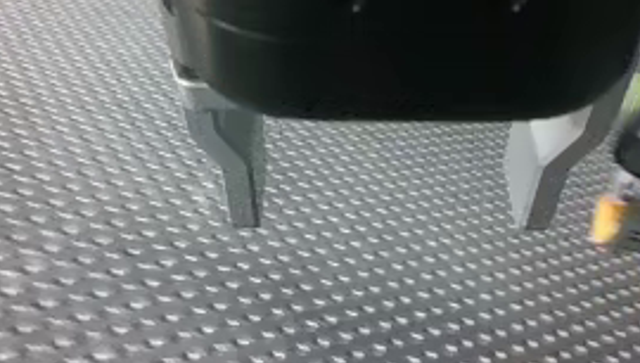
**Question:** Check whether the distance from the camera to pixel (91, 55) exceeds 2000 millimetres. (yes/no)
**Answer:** No

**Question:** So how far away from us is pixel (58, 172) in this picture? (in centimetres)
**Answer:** 47.2 centimetres

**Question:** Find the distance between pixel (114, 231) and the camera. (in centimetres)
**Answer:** 43.5 centimetres

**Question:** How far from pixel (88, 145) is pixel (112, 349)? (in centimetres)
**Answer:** 19.3 centimetres

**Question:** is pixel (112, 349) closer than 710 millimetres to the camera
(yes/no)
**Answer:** Yes

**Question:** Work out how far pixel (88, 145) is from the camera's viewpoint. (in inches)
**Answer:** 20.0 inches

